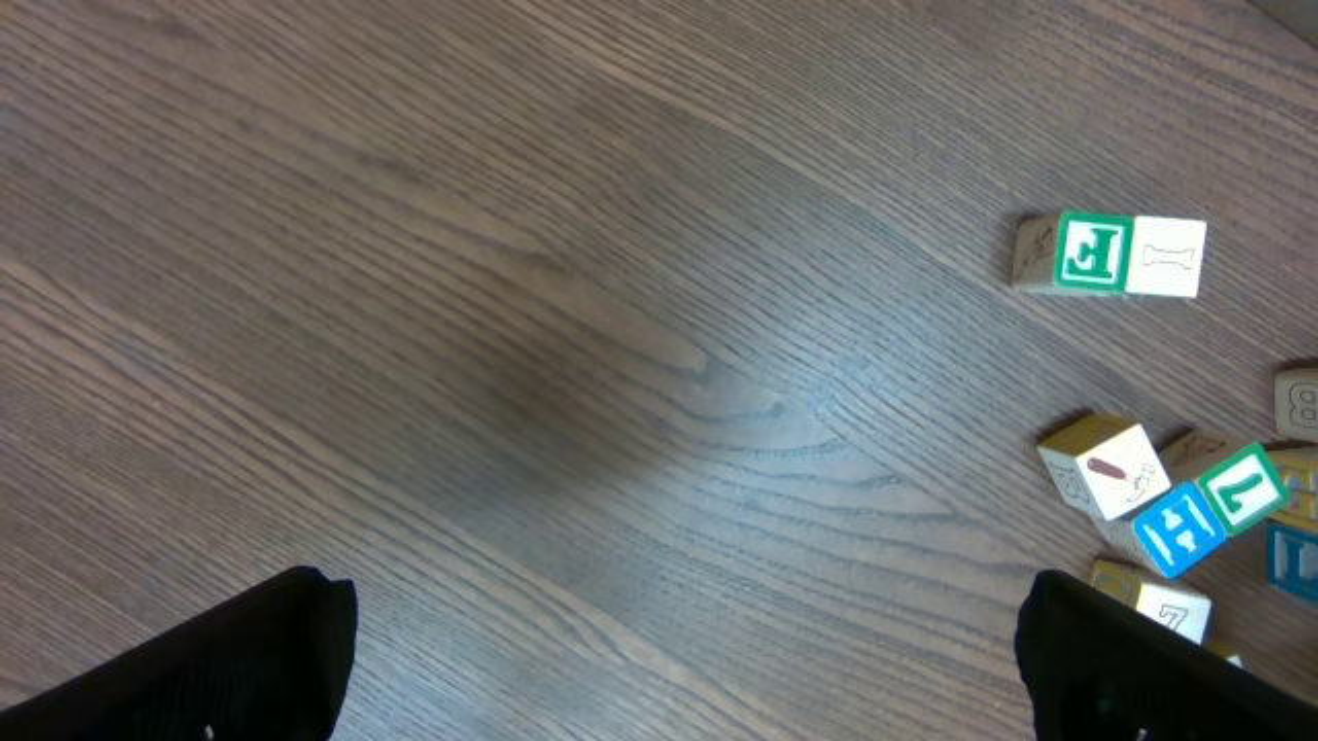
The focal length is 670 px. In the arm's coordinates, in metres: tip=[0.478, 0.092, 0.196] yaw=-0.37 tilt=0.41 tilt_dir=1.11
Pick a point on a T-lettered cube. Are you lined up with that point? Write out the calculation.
T-lettered cube: pixel (1100, 455)
Going straight down, the gripper lands at: (641, 429)
Gap right in the image ~ 0.186 m
Gap up in the image ~ -0.006 m
Image right, in the arm's axes = (cos(yaw), sin(yaw)) = (cos(-0.37), sin(-0.37)) = (0.932, -0.362)
Image up, in the arm's axes = (-sin(yaw), cos(yaw)) = (0.362, 0.932)
Move = gap right * image right + gap up * image up = 0.186 * (0.932, -0.362) + (-0.006) * (0.362, 0.932) = (0.171, -0.073) m
Goal = tip + move = (0.478, 0.092) + (0.171, -0.073) = (0.649, 0.019) m
Distance to move = sqrt(0.171**2 + (-0.073)**2) = 0.186 m
Lined up (within 0.02 m)? 0.186 >= 0.02, so no
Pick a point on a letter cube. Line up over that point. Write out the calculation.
Letter cube: pixel (1086, 254)
Going straight down, the gripper lands at: (641, 429)
Gap right in the image ~ 0.175 m
Gap up in the image ~ 0.075 m
Image right, in the arm's axes = (cos(yaw), sin(yaw)) = (cos(-0.37), sin(-0.37)) = (0.932, -0.362)
Image up, in the arm's axes = (-sin(yaw), cos(yaw)) = (0.362, 0.932)
Move = gap right * image right + gap up * image up = 0.175 * (0.932, -0.362) + 0.075 * (0.362, 0.932) = (0.190, 0.007) m
Goal = tip + move = (0.478, 0.092) + (0.190, 0.007) = (0.668, 0.099) m
Distance to move = sqrt(0.190**2 + 0.007**2) = 0.190 m
Lined up already (within 0.02 m)? 0.190 >= 0.02, so no
